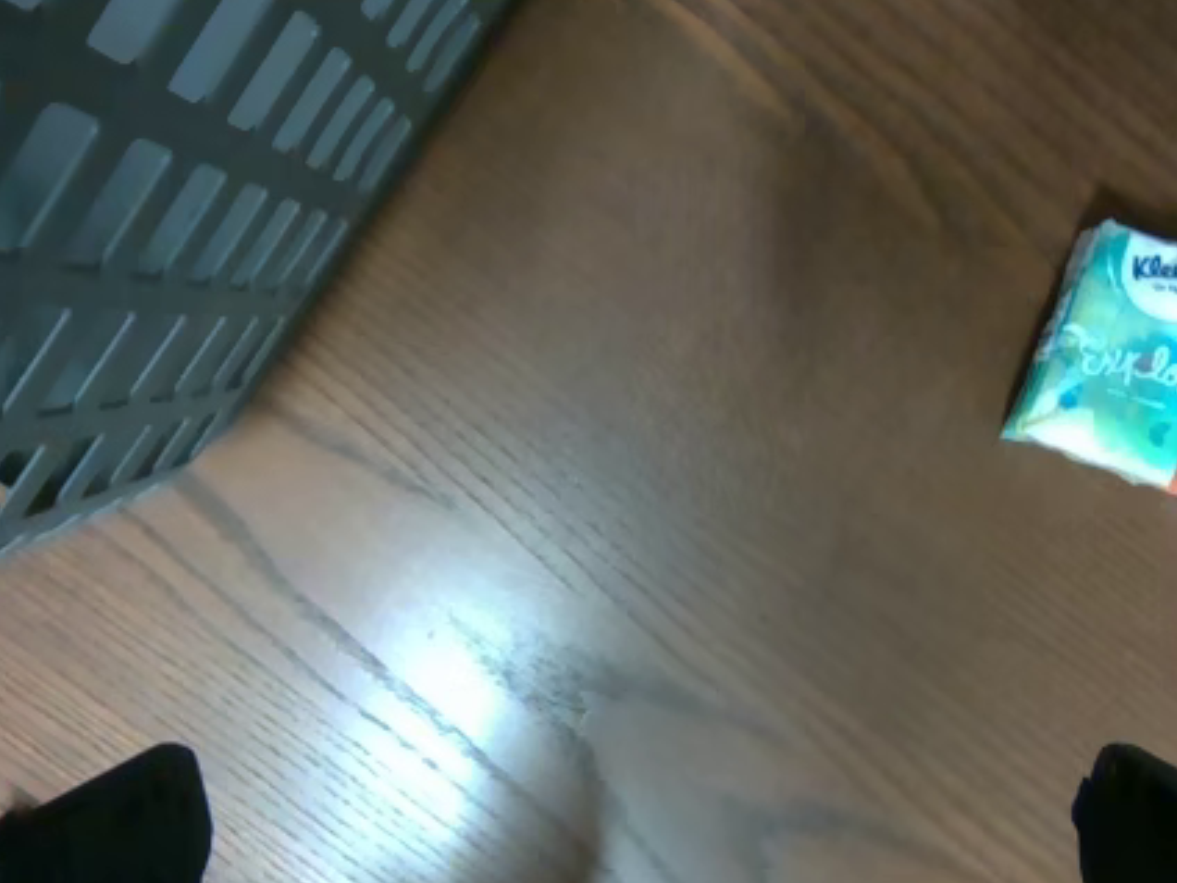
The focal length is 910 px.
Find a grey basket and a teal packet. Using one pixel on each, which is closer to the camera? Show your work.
Grey basket: pixel (68, 165), depth ≈ 15.2 cm
Teal packet: pixel (1156, 301), depth ≈ 28.1 cm
Depths: 15.2 < 28.1
Closer to the camera: grey basket
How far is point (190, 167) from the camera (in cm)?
18.7
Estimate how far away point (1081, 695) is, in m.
0.33
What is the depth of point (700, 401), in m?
0.32
